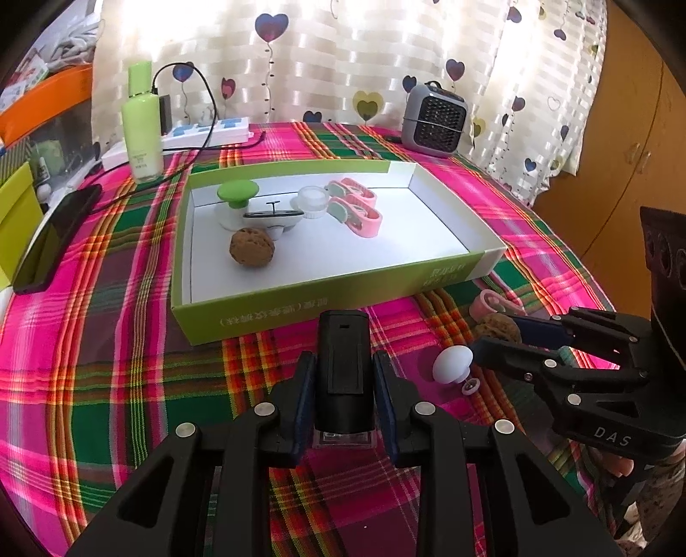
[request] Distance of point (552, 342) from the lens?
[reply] 128 millimetres
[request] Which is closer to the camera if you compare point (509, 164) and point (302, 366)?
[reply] point (302, 366)
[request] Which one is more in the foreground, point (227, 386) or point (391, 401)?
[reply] point (391, 401)
